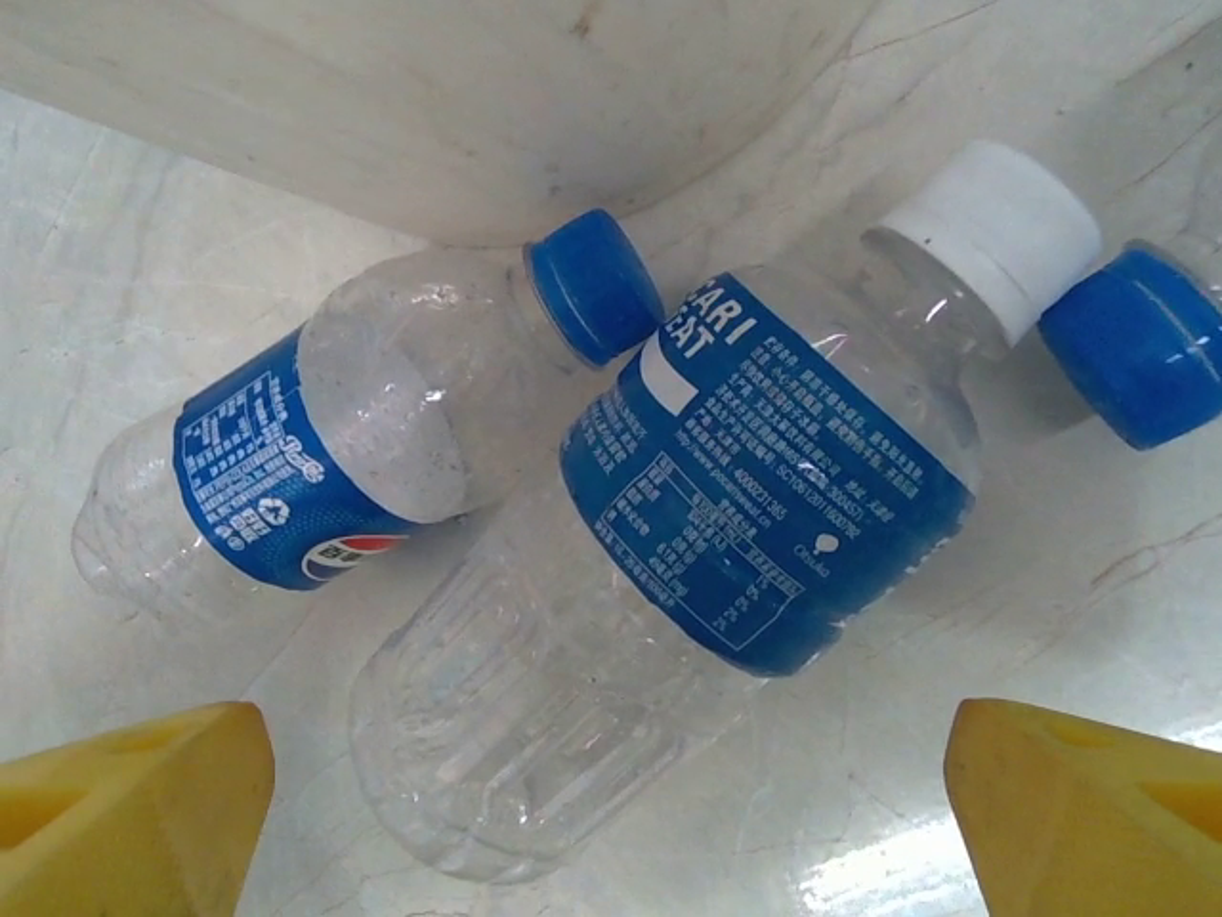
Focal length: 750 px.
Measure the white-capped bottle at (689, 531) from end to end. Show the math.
Physical span: about 16.0 cm
Edge pixels: (374, 809), (1070, 195)
Span in the image = sqrt((1070 - 374)^2 + (809 - 195)^2) = 928 px
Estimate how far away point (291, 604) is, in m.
0.232
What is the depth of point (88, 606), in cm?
27.5
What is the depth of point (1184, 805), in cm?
6.9
